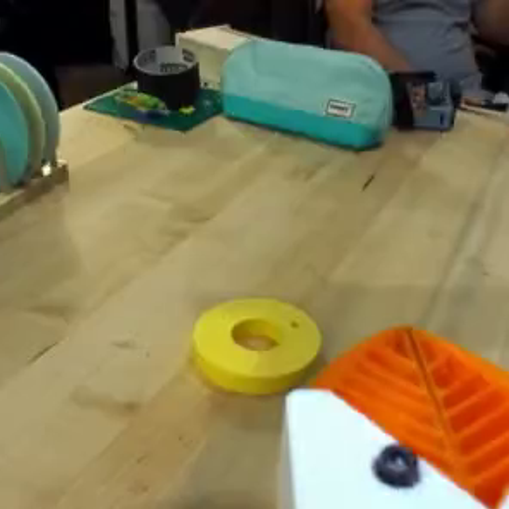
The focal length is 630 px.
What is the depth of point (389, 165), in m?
0.72
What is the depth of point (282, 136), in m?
0.79
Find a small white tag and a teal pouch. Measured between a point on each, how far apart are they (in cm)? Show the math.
Small white tag: pixel (339, 109), depth ≈ 74.8 cm
Teal pouch: pixel (308, 91), depth ≈ 76.1 cm
Gap in the image plane ≈ 4.4 cm
Depth gap = 76.1 − 74.8 = 1.3 cm
Straight-line distance = √(gap in the image plane² + depth gap²) = √(4.4² + 1.3²) = 4.6 cm
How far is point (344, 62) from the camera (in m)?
0.75
